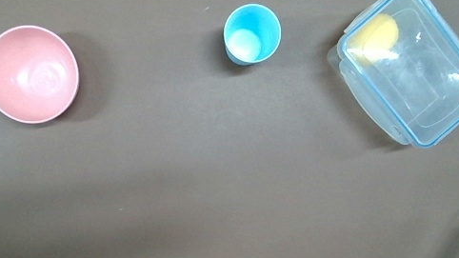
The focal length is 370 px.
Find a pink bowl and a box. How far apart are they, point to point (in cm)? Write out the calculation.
Pink bowl: at (31, 73), depth ≈ 55.4 cm
Box: at (412, 65), depth ≈ 53.0 cm
Offset in the image plane ≈ 56.2 cm
Depth offset = 55.4 − 53.0 = 2.4 cm
Straight-line distance = √(offset in the image plane² + depth offset²) = √(56.2² + 2.4²) = 56.3 cm
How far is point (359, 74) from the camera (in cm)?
50.9
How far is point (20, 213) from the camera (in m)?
0.59
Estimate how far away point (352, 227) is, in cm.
60.0
